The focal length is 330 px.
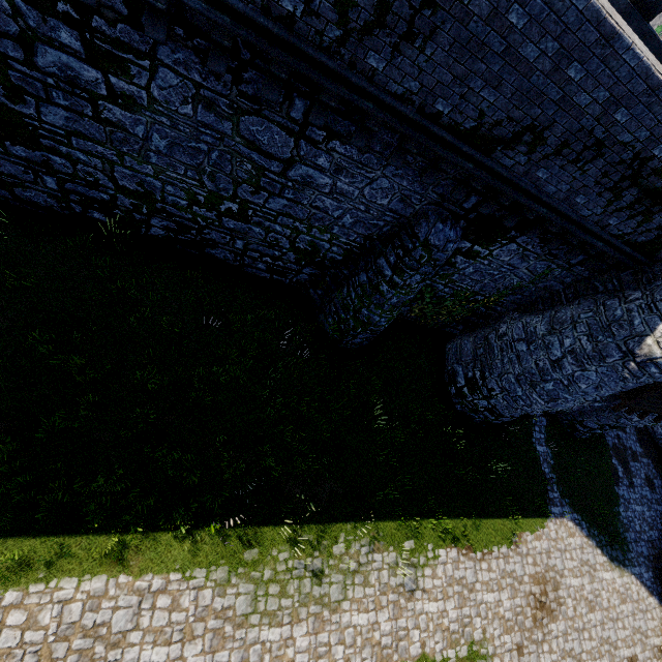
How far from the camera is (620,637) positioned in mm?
14641

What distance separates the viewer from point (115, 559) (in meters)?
7.85

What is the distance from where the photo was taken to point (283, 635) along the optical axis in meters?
8.87

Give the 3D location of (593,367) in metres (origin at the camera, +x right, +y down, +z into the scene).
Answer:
(8.52, 1.19, 10.75)

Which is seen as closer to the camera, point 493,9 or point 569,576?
point 493,9

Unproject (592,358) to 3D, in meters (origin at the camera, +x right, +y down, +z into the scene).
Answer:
(8.48, 0.89, 10.74)

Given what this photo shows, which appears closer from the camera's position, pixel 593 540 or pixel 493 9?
pixel 493 9

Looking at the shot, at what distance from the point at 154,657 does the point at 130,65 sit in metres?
12.5

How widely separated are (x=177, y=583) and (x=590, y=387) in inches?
533

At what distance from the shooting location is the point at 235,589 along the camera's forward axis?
8711 millimetres

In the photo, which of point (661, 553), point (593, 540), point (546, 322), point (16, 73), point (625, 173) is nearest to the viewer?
point (16, 73)

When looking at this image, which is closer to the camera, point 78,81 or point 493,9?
point 493,9

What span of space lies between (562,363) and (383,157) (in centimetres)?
926

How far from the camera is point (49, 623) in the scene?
700 cm

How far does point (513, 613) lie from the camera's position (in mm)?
12414

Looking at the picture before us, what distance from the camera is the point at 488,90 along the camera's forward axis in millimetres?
5855

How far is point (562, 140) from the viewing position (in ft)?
21.8

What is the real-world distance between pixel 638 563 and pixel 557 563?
7280 millimetres

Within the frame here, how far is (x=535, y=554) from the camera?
13953 mm

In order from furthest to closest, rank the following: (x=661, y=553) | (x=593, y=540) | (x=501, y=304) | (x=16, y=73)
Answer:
(x=661, y=553), (x=593, y=540), (x=501, y=304), (x=16, y=73)

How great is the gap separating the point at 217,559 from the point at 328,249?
9.46 meters

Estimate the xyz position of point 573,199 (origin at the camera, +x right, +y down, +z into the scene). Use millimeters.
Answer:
(5874, -3194, 8016)

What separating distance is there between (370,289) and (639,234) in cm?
747
